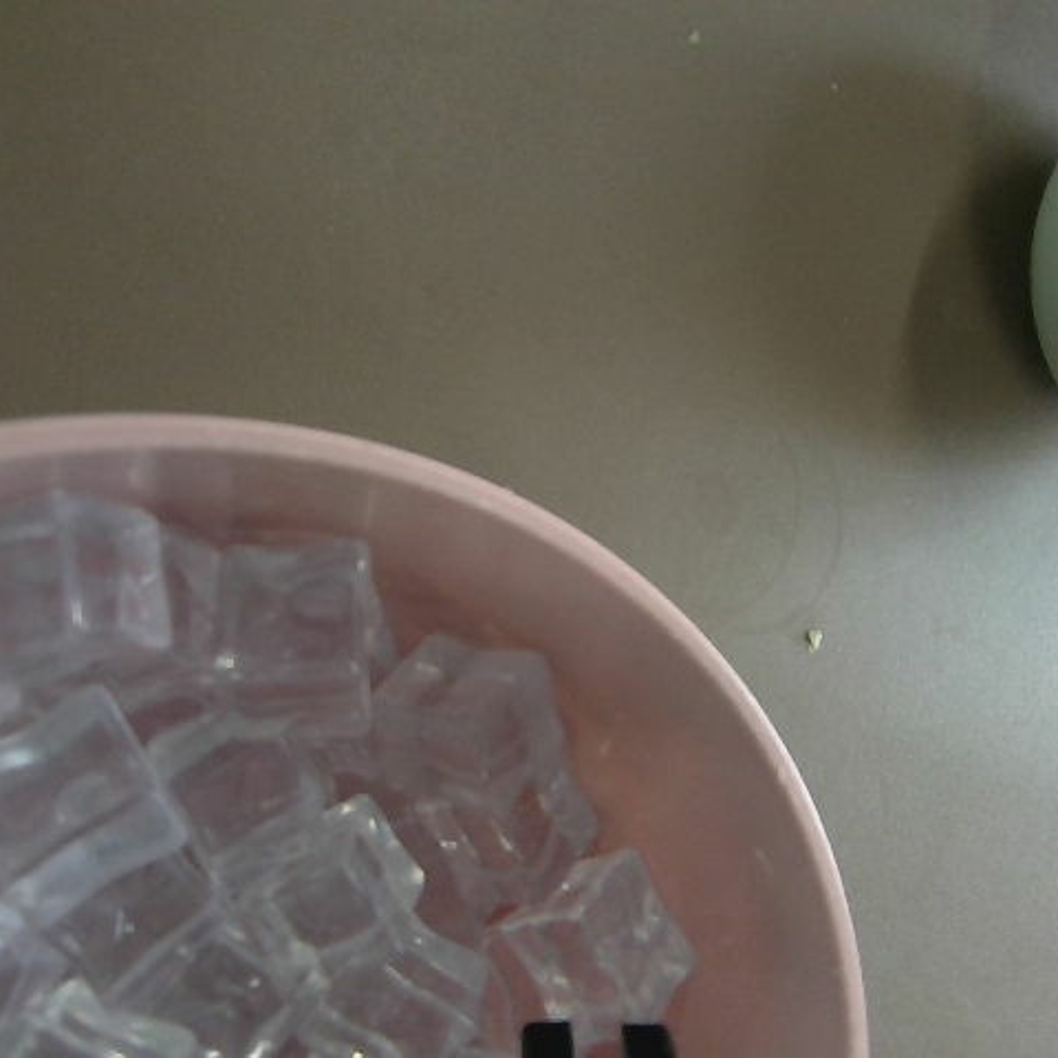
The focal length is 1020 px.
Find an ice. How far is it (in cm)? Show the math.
Location: (600, 948)
Edge pixels: (534, 988), (667, 915)
Apparent size = √((667 − 534)² + (988 − 915)²) = 152 px
Actual size ≈ 2.6 cm
Distance = focal length × actual size / apparent size = 1020 × 2.6 / 152 = 17.4 cm
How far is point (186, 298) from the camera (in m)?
0.20
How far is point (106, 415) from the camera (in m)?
0.20
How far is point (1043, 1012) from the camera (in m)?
0.33
